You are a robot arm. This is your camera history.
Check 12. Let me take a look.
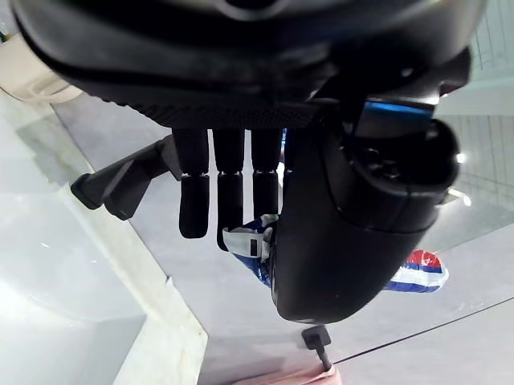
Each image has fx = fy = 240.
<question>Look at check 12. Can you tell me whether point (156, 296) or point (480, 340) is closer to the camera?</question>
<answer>point (156, 296)</answer>
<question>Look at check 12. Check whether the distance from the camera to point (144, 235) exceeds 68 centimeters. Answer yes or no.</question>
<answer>no</answer>
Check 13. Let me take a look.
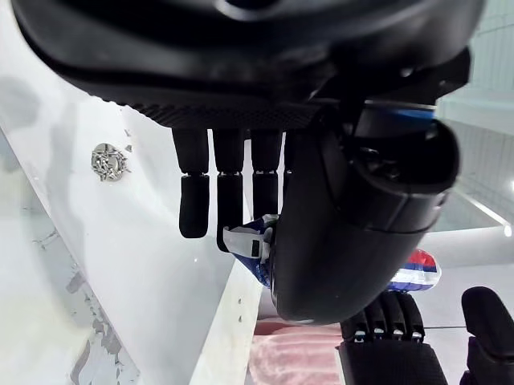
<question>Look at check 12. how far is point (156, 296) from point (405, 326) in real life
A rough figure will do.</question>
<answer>Estimated: 54 centimeters.</answer>
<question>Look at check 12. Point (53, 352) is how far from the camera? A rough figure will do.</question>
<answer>That's 32 centimeters.</answer>
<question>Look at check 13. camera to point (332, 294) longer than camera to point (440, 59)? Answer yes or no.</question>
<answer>yes</answer>
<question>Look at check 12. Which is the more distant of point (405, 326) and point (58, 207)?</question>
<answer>That's point (405, 326).</answer>
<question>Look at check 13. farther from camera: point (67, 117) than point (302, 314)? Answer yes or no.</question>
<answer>yes</answer>
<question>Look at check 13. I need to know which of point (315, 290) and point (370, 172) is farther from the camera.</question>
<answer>Point (315, 290) is deeper.</answer>
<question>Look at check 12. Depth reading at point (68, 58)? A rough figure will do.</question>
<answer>5 centimeters or so.</answer>
